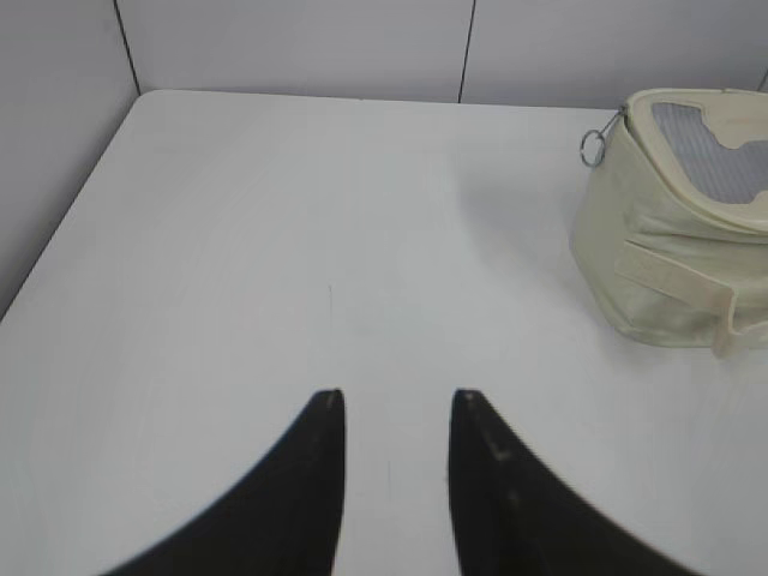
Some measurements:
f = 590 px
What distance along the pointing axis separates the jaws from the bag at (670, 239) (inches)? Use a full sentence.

Only counting the approach direction, the bag at (670, 239) is forward of the fingertip plane by 11.8 in.

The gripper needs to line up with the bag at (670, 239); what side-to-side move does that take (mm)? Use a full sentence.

The off-center distance of the bag at (670, 239) from the gripper centerline is 196 mm to the right.

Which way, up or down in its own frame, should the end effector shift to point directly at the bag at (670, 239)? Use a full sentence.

To aim directly at the bag at (670, 239), the end effector must shift, in its own frame, down.

